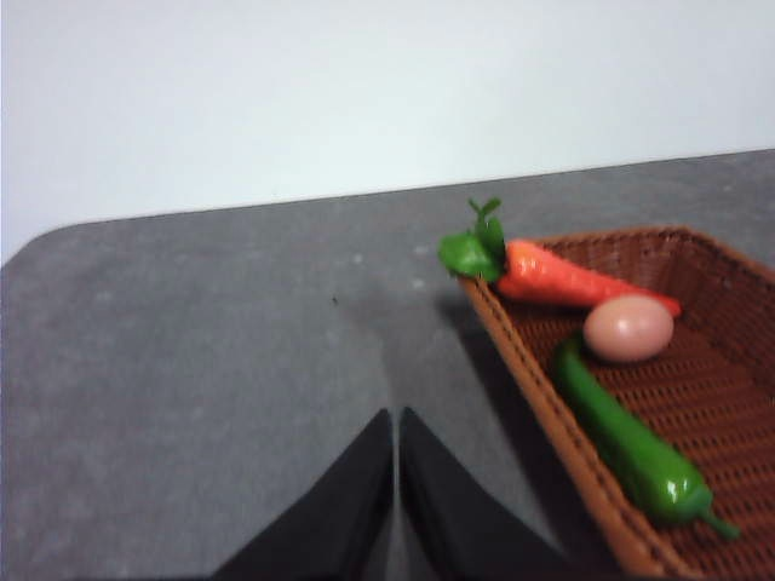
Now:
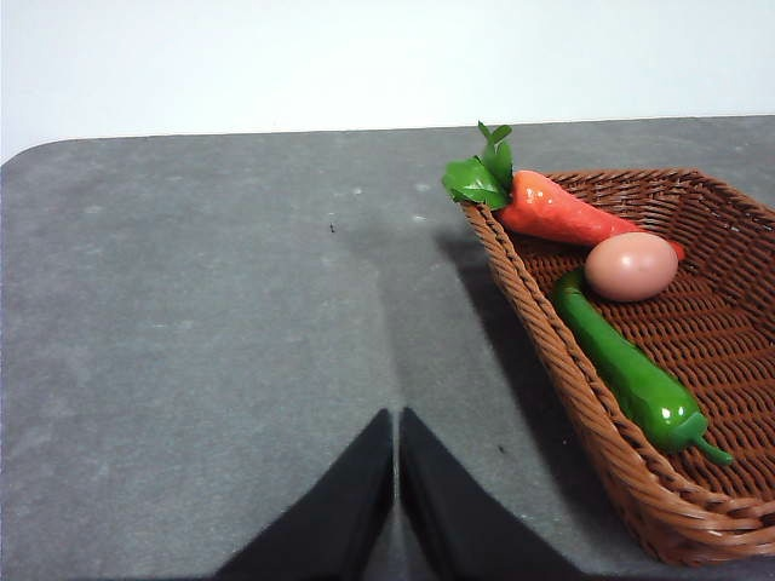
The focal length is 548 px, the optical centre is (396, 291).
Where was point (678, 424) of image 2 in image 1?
[684, 500]
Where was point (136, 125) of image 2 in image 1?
[142, 205]
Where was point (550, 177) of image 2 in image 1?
[542, 243]
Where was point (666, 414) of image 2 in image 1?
[671, 490]
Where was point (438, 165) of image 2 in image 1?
[436, 226]
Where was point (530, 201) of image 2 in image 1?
[524, 272]
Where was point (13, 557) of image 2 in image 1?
out of view
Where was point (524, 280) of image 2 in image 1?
[523, 359]
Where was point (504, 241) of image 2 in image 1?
[501, 318]
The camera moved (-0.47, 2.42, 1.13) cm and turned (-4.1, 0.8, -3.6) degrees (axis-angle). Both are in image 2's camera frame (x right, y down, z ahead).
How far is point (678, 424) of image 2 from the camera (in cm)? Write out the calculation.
In image 1: (684, 500)
Lens distortion: small
With the camera's turn undone = (684, 500) rotated by (4.1, -0.8, 3.6) degrees = (655, 472)
Disparity in y = 472 - 424 = 48 px
Pixels from centre = 472 - 291 = 181 px
Depth = (focal length · move down - pixels from centre · move ahead) / disparity = (548 · 2.42 - 181 · 1.13) / 48 = (1326.16 - 204.53) / 48 = 1121.63 / 48 = 23.4 cm
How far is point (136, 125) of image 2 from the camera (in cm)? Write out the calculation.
In image 1: (142, 205)
Lens distortion: small
With the camera's turn undone = (142, 205) rotated by (4.1, -0.8, 3.6) degrees = (136, 147)
Disparity in y = 147 - 125 = 22 px
Pixels from centre = 147 - 291 = -144 px
Depth = (focal length · move down - pixels from centre · move ahead) / disparity = (548 · 2.42 - (-144) · 1.13) / 22 = (1326.16 - (-162.72)) / 22 = 1488.88 / 22 = 67.7 cm
